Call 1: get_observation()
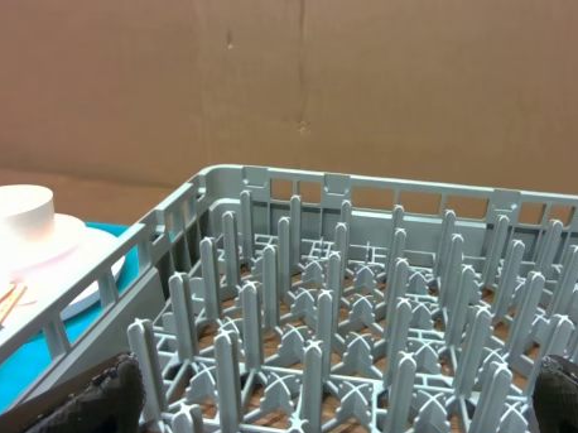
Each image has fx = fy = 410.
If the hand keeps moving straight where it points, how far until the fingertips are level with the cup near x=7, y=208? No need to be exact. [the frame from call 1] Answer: It's 256 millimetres.
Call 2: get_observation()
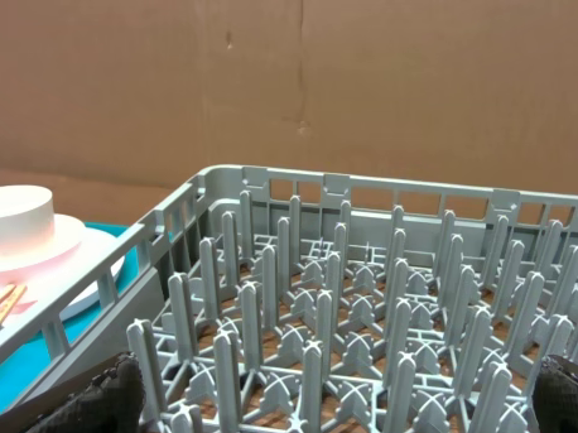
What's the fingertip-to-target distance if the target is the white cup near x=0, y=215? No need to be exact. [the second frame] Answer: Looks like 382 millimetres.
